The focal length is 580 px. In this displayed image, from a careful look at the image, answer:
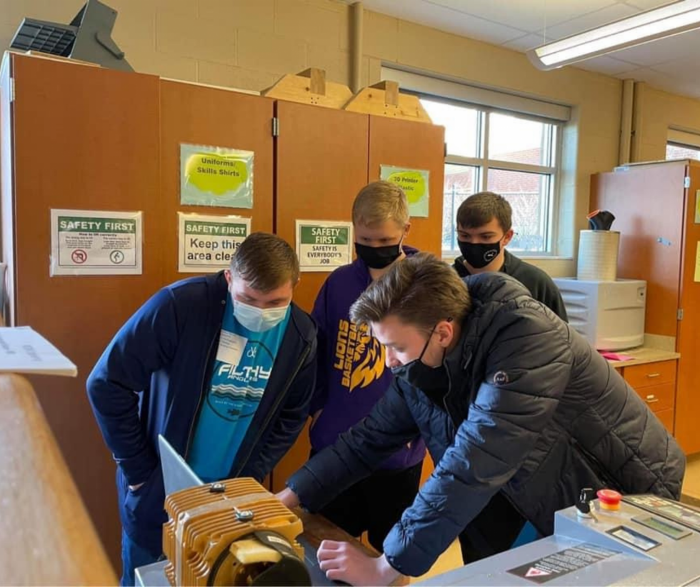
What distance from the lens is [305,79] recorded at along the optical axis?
229cm

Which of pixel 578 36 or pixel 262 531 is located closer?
pixel 262 531

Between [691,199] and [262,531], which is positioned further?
[691,199]

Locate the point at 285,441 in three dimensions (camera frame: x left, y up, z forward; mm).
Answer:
(180, -413, 1620)

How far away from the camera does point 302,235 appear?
2252mm

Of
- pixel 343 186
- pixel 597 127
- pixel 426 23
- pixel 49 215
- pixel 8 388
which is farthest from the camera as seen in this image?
pixel 597 127

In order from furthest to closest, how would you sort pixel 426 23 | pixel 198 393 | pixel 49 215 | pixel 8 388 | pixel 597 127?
pixel 597 127
pixel 426 23
pixel 49 215
pixel 198 393
pixel 8 388

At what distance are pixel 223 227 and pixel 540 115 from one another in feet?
9.53

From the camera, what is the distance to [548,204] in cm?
441

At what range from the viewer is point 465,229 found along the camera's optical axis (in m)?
2.07

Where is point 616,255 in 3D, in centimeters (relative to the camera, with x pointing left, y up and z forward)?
(-179, 26, 391)

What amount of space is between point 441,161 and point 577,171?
2105 mm

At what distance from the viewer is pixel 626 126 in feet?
14.6

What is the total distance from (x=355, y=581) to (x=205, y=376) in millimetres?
654

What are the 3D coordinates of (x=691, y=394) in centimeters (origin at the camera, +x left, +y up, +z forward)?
(-235, -70, 401)

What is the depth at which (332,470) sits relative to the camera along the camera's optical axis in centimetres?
133

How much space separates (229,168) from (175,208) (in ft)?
0.80

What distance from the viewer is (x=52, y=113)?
1.73 meters

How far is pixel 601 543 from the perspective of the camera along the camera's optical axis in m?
0.89

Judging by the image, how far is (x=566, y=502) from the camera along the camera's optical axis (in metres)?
1.15

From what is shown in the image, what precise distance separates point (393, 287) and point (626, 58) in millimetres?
3709

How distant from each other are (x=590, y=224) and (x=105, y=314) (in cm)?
338

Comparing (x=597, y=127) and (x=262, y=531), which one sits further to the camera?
(x=597, y=127)
